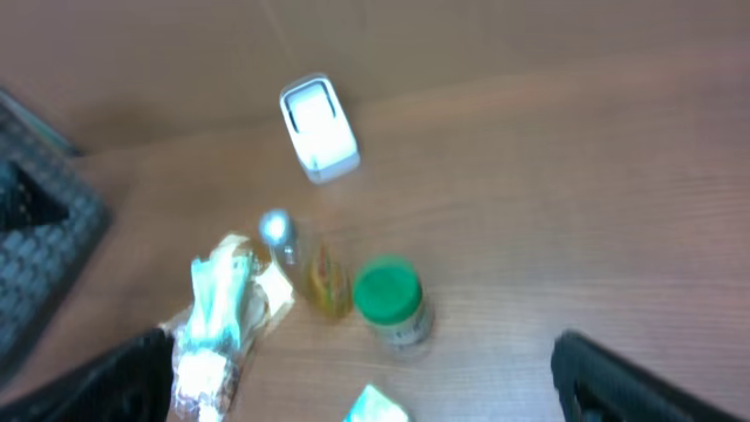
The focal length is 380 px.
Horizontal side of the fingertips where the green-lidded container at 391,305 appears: right
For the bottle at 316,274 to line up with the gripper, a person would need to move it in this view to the right.
